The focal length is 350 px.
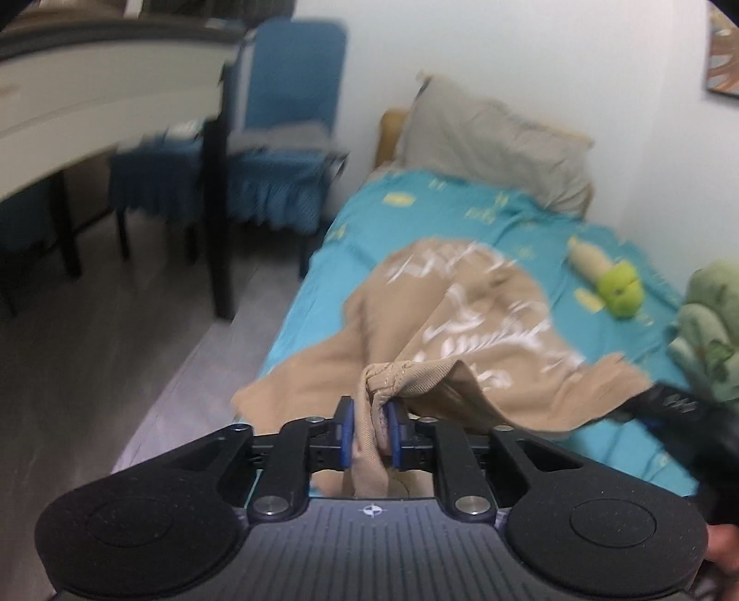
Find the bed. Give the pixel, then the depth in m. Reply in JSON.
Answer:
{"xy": [462, 217], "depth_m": 0.787}

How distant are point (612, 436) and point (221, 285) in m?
0.971

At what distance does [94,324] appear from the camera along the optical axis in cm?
85.9

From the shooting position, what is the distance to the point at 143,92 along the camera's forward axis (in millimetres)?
367

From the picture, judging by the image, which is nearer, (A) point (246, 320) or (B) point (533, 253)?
(B) point (533, 253)

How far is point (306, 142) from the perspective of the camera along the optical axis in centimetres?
102.7

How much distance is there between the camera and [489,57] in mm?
954

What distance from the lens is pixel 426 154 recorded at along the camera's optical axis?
1.046 meters

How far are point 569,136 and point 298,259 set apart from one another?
3.799 ft

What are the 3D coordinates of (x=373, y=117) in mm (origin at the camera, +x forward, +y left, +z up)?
(1176, -1, 787)

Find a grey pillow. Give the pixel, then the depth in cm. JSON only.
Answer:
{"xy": [499, 143], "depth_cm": 99.1}

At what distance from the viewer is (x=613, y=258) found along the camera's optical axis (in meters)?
0.857

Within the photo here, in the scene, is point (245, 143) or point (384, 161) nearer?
point (245, 143)

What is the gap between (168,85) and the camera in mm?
411

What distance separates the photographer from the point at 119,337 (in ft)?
2.774

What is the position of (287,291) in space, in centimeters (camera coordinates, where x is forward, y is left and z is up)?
(114.4, 29.2, 9.4)

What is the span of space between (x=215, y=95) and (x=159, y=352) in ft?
2.265

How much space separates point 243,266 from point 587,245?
111.9 cm

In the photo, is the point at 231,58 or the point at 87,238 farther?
the point at 87,238
